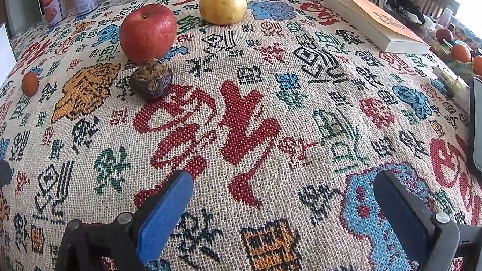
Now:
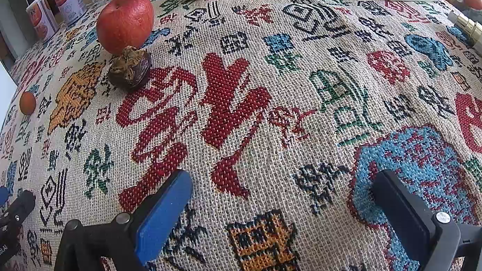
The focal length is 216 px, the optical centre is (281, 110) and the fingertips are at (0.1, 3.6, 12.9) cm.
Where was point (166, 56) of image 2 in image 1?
[186, 75]
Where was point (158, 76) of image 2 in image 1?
[177, 92]
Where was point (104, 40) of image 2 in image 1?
[129, 46]
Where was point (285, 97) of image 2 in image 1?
[292, 130]
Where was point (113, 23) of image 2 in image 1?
[141, 32]
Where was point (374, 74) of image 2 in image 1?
[365, 118]
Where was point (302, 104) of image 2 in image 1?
[306, 137]
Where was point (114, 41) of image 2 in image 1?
[139, 49]
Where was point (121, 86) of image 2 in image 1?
[140, 94]
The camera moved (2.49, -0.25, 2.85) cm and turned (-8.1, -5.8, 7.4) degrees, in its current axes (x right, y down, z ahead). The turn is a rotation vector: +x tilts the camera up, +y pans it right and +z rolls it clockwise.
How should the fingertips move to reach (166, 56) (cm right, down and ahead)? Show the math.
In image 1: (186, 75)
Lens distortion: too large to triangulate
Estimated depth ≈ 17.6 cm
Right of the camera ≈ -10.7 cm
Down from the camera ≈ -5.0 cm
Offset = (right, down, depth) - fingertips = (-10.7, -5.0, 17.6) - (0.1, 3.6, 12.9) = (-10.8, -8.6, 4.7) cm
Is that point where the fingertips would close? no
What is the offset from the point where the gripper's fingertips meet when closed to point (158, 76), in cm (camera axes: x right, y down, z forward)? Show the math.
In image 1: (177, 92)
Lens distortion: too large to triangulate
Estimated depth ≈ 16.5 cm
Right of the camera ≈ -10.8 cm
Down from the camera ≈ -3.0 cm
Offset = (right, down, depth) - fingertips = (-10.8, -3.0, 16.5) - (0.1, 3.6, 12.9) = (-10.9, -6.6, 3.6) cm
Is that point where the fingertips would close? no
